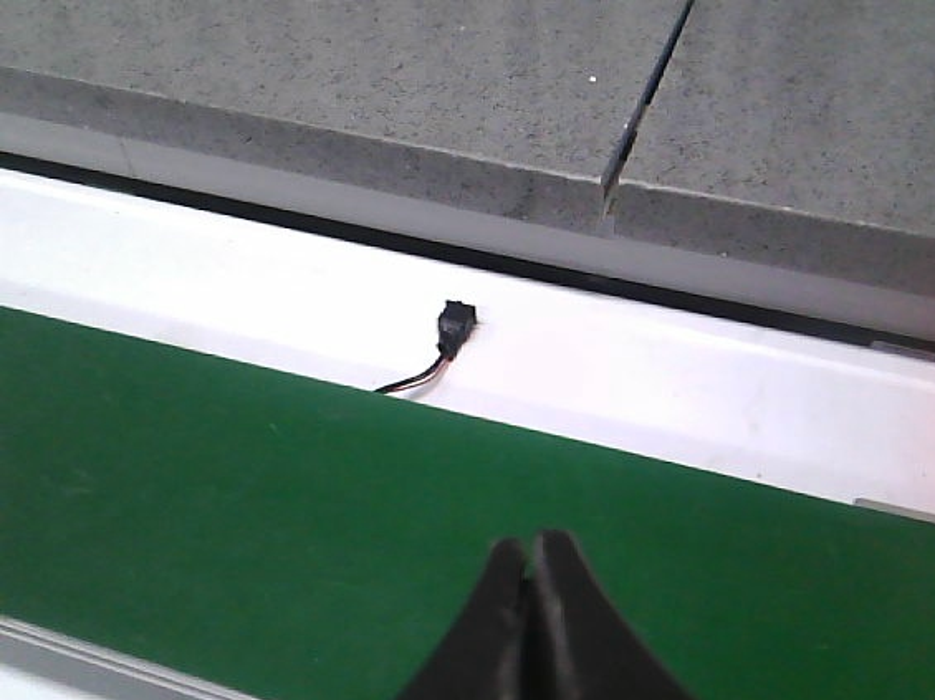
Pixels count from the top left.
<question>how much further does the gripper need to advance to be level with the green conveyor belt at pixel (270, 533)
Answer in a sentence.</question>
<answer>Projected onto the approach axis, the distance from the fingertips to the green conveyor belt at pixel (270, 533) comes to 20.5 cm.</answer>
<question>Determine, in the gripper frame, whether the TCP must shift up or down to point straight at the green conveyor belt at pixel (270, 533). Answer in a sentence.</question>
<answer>In the gripper's frame, the vertical direction toward the green conveyor belt at pixel (270, 533) is down.</answer>
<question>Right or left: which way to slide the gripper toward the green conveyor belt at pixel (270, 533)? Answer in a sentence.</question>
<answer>For alignment with the green conveyor belt at pixel (270, 533), the direction of travel is left.</answer>
